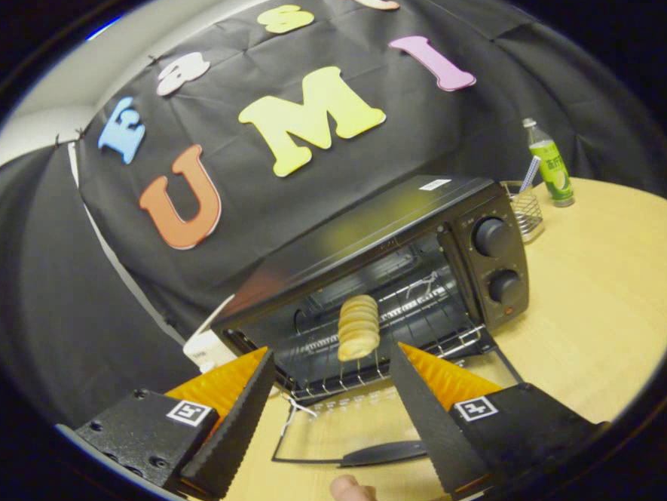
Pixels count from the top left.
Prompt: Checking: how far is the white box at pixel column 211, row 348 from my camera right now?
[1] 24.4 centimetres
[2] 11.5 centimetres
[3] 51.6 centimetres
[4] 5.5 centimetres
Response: 1

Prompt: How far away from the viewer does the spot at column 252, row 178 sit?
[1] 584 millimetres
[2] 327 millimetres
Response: 1

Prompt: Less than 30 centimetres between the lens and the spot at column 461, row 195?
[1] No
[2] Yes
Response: 2

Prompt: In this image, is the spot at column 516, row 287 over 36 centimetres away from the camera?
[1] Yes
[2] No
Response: 2

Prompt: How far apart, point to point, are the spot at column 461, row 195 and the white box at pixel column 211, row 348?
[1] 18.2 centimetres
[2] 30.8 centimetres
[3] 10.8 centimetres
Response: 2

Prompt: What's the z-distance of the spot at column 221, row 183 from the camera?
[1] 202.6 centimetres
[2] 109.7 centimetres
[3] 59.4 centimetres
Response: 3

